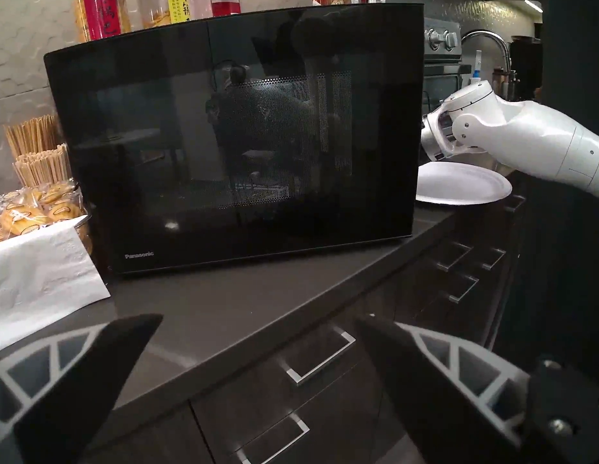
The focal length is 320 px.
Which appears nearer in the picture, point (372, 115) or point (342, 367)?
point (372, 115)

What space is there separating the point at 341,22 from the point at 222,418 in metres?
0.461

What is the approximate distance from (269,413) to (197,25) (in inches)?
18.62

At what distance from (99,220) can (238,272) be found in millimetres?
197

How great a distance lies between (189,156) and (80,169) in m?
0.136

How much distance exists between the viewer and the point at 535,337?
0.972 m

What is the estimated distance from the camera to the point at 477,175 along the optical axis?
682 millimetres

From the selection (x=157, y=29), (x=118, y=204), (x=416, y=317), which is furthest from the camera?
(x=416, y=317)

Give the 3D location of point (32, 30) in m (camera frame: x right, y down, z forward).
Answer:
(-0.531, -0.419, 0.484)

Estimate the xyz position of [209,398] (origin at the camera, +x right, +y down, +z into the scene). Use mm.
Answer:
(-94, 182, 319)

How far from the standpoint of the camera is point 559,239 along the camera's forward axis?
0.830 m

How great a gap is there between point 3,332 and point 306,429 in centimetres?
44.6

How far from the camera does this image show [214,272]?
426mm

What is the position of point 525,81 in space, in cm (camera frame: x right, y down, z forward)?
(137.3, -89.6, 176.2)

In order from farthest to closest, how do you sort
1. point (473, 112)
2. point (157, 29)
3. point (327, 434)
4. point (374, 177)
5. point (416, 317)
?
1. point (416, 317)
2. point (327, 434)
3. point (473, 112)
4. point (374, 177)
5. point (157, 29)

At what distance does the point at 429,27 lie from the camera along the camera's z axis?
0.685 meters

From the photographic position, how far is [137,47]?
289 mm

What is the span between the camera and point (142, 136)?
1.092ft

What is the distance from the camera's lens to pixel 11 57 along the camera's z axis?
47.2 cm

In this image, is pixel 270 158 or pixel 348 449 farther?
pixel 348 449

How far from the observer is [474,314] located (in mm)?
899

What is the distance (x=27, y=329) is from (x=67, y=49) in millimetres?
329

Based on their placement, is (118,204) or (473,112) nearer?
(118,204)
